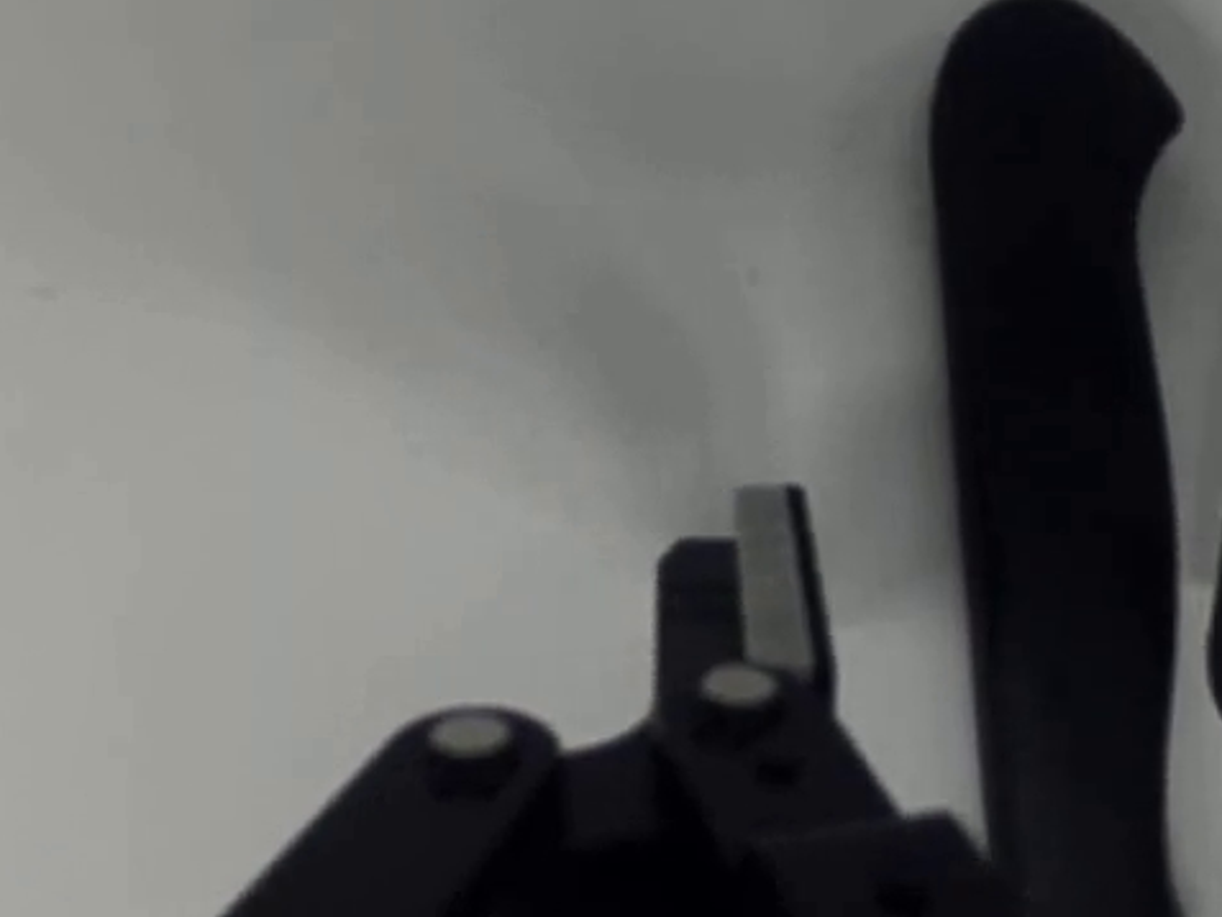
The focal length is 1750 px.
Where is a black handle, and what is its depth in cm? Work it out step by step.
Location: (1049, 103)
Edges: (958, 493), (1171, 489)
Apparent size = sqrt((1171 - 958)**2 + (493 - 489)**2) = 213 px
Actual size ~ 2.1 cm
Distance = focal length * actual size / apparent size = 1750 * 2.1 / 213 = 17.3 cm
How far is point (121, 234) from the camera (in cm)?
17.1
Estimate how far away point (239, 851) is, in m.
0.176
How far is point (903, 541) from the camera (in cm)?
17.6
